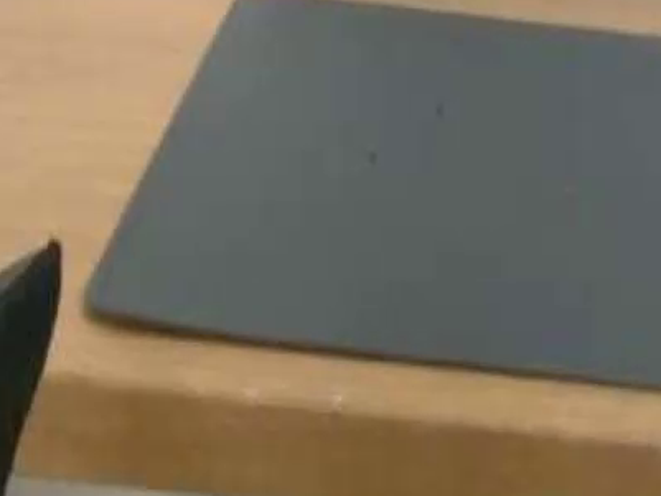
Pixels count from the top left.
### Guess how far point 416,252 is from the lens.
Close to 28.1 cm.

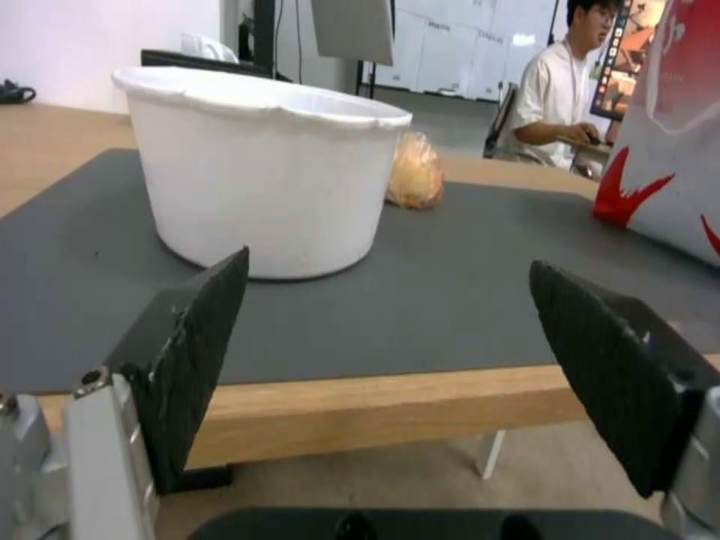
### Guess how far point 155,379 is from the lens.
Close to 7.7 cm.

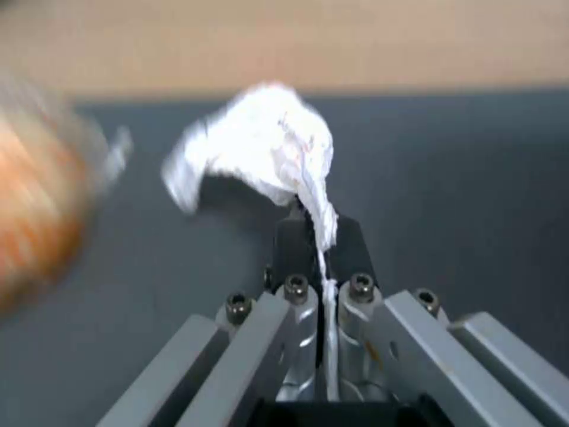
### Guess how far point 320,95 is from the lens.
Close to 22.1 cm.

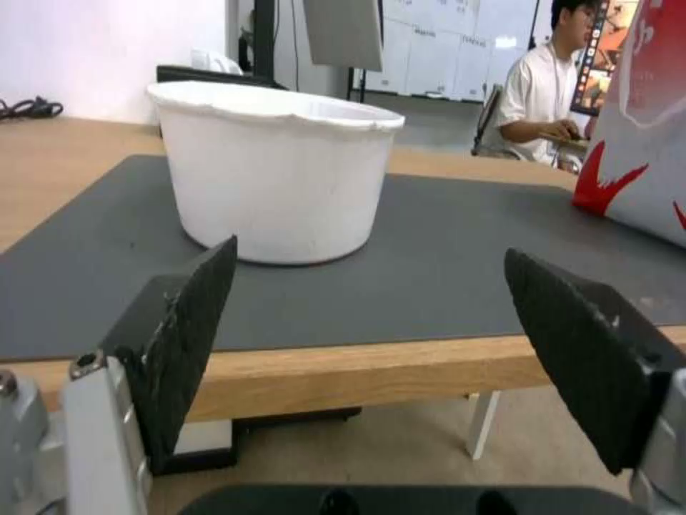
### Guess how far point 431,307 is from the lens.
Close to 30.0 cm.

